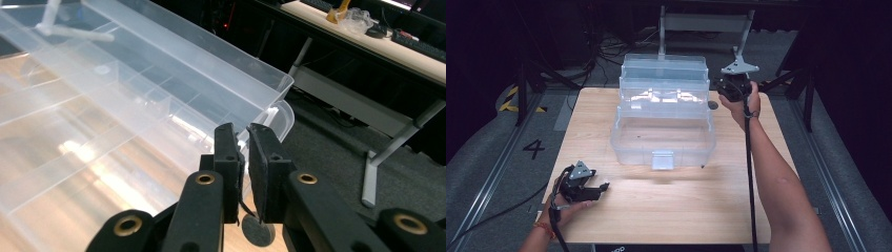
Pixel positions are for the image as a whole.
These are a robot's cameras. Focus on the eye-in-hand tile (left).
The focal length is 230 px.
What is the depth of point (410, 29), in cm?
116.4
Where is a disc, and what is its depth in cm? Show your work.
Pixel: (258, 230)
Opposite edges: (241, 224), (273, 240)
Span in the image = √((273 − 241)² + (240 − 224)²) = 36 px
True span ≈ 4.8 cm
Depth = focal length × true span ÷ span in the image = 230 × 4.8 ÷ 36 = 30.7 cm
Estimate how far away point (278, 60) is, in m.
1.84
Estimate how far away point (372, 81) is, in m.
1.50
